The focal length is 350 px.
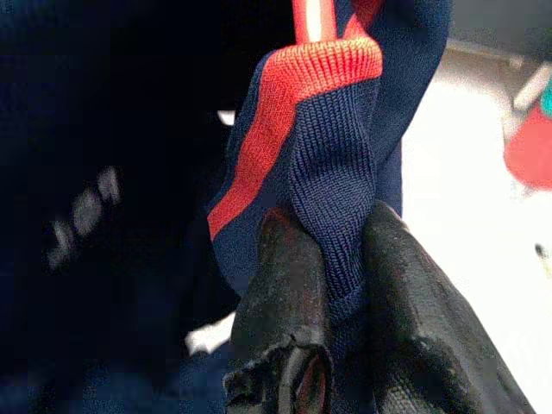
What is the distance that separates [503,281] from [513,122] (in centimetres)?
51.5

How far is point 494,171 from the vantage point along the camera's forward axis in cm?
100.8

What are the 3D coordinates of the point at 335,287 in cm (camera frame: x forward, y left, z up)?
(7.0, -1.1, -1.7)

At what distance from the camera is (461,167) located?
1.007m

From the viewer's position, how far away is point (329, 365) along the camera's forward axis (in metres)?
0.055

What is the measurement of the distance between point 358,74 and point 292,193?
0.028 metres

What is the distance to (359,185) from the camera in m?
0.076

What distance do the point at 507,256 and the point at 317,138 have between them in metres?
1.010

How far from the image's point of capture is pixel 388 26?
103 millimetres

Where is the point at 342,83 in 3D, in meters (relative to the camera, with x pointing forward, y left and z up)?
(0.072, -0.013, 0.025)

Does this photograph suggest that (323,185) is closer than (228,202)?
Yes

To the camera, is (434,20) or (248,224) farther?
(248,224)

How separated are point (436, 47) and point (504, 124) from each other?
1.172 metres

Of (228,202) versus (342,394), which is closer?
(342,394)

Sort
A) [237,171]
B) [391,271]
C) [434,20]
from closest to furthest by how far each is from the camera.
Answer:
[391,271]
[434,20]
[237,171]

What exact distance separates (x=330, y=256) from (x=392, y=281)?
13 mm

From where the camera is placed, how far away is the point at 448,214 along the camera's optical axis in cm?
93.4

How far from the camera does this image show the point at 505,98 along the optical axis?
1156 millimetres

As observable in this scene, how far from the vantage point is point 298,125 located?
7.6cm

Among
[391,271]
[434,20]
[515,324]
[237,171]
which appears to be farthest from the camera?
[515,324]

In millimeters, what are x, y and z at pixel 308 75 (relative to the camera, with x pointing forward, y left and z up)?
(73, -6, 27)

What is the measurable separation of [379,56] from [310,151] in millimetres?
26

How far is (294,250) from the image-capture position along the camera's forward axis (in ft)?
0.218
